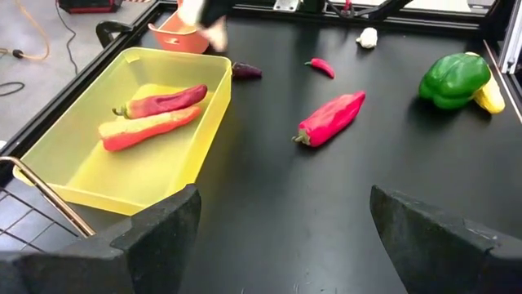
The tray seen at (117, 182) lies at roughly 352 millimetres from the camera.
From the image, the width of the dark red pepper seen at (330, 118) is estimated at 43 millimetres.
Along the camera's viewing axis, the dark red pepper seen at (330, 118) is 372 millimetres out.
